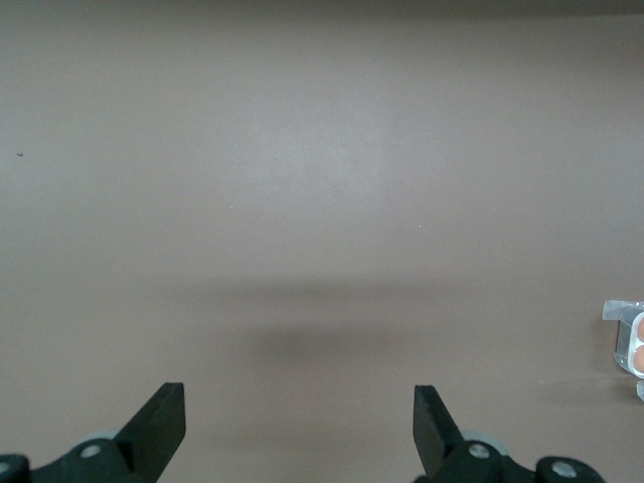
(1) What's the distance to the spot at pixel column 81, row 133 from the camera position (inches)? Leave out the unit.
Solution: 22.0
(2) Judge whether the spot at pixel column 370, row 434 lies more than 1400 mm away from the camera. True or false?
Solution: false
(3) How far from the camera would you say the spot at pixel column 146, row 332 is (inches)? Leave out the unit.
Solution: 23.1
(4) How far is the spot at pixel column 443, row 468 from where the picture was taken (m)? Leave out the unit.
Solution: 0.100
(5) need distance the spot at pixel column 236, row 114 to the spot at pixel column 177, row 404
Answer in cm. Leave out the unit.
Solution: 48.6
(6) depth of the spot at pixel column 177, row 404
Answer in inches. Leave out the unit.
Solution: 5.8
